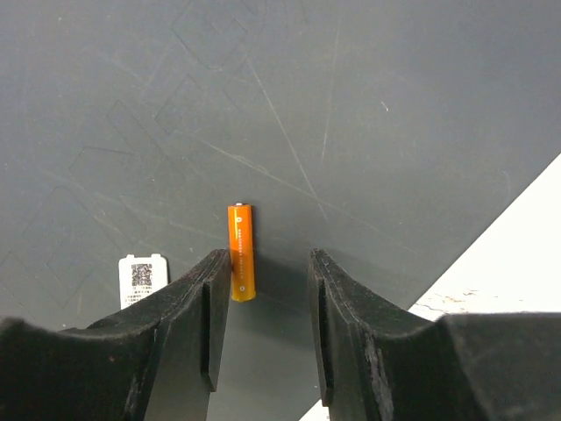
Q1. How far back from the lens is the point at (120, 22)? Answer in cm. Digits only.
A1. 15.3

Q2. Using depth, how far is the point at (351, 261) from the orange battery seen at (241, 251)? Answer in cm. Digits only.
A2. 5.0

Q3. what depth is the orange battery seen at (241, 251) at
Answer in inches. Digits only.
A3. 6.1

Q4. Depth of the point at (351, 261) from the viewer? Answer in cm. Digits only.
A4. 15.8

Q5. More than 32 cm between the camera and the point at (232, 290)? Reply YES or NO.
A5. NO

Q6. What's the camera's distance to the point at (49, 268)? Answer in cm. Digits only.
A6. 17.1

